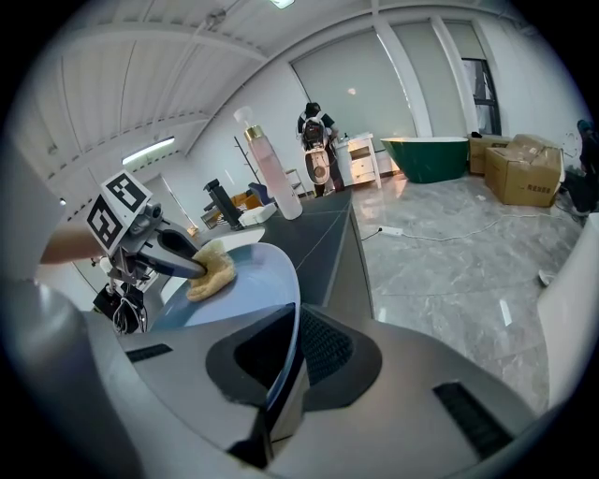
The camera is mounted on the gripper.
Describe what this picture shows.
A gripper holds a light blue plate while another tool presses a yellowish sponge against it, in a bright room with a marble-look floor, a green bathtub and cardboard boxes.
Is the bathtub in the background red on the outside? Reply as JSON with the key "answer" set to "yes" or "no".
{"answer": "no"}
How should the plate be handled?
Grip the rim gently but firmly.
I'm trying to figure out if pixel (389, 239) or pixel (197, 210) is closer to the camera. Which? Answer in JSON.
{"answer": "pixel (389, 239)"}
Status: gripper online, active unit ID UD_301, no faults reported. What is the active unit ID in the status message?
The active unit ID is UD_301.
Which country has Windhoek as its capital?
Windhoek is the capital of Namibia.
